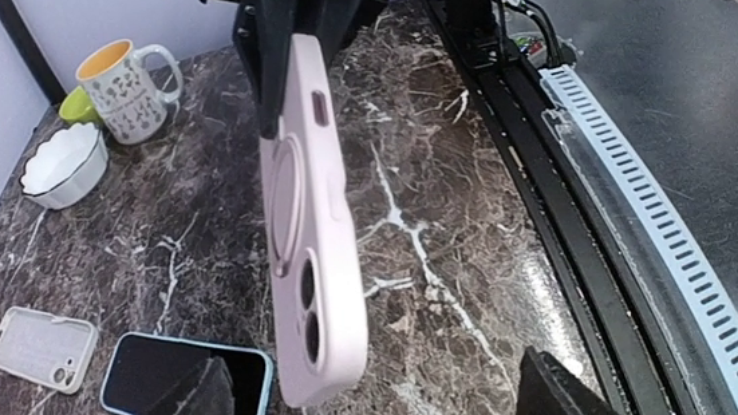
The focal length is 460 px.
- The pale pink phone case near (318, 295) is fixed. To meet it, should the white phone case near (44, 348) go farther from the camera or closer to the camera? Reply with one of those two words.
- closer
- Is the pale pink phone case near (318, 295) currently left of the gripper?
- yep
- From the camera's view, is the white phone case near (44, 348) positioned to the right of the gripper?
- nope
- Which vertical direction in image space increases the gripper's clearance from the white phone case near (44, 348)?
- up
